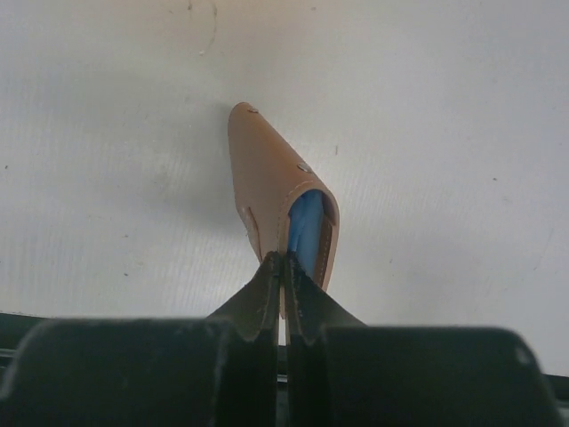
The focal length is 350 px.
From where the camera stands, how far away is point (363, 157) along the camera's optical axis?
0.275 m

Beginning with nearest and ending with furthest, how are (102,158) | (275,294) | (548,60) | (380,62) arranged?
(275,294) → (102,158) → (380,62) → (548,60)

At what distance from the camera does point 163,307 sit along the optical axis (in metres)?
0.261

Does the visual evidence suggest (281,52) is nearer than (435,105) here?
Yes

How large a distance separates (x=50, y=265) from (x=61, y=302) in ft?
0.091

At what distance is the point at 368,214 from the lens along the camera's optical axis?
28.5 centimetres

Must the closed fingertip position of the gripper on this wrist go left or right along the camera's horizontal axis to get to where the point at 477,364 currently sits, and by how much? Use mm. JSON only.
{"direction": "right", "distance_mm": 19}

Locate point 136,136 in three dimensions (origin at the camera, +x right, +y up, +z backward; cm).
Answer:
(-10.2, 5.6, -23.6)

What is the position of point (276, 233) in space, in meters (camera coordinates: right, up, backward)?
(-0.003, -0.006, -0.134)

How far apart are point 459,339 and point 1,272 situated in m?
0.291

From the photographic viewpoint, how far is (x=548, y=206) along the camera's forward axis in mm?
323

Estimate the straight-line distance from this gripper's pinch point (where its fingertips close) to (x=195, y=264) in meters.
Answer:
0.131

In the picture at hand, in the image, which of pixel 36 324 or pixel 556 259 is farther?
pixel 556 259

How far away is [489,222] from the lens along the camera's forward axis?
1.025 feet

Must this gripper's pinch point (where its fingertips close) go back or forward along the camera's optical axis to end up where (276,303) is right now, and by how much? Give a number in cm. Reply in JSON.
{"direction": "back", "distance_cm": 5.7}

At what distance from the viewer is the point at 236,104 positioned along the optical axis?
9.66 inches

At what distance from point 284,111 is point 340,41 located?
0.217 feet

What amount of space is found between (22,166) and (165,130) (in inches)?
3.70

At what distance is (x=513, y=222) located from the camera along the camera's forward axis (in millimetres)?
318

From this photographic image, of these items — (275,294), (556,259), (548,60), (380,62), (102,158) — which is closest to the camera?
(275,294)

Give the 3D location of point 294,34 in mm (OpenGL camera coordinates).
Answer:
(6, 131, -246)

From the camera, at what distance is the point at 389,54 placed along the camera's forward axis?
26.3 centimetres

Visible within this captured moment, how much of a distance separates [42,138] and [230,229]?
137 mm

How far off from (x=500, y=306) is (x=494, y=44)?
0.776 feet

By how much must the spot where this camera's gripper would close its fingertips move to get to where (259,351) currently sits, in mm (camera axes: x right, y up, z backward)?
(-2, 1, 107)

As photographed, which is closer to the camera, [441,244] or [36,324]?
[36,324]

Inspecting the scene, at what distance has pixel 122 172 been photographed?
23.8cm
